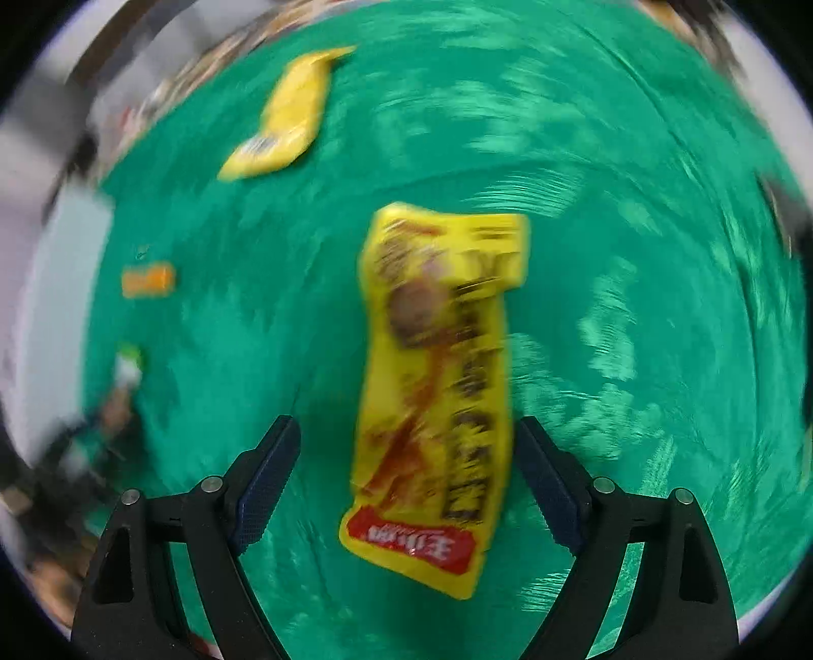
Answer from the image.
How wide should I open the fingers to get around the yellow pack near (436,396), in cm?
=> 6.3 centimeters
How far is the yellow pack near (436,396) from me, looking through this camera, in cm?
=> 12.5 centimeters
